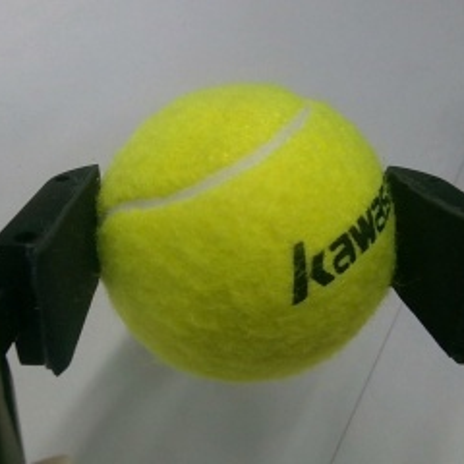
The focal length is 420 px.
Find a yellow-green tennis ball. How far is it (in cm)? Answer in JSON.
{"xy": [246, 227], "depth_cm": 6.2}
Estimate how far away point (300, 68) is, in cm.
24.3
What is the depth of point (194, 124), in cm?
6.9
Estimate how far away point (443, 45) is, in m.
0.280
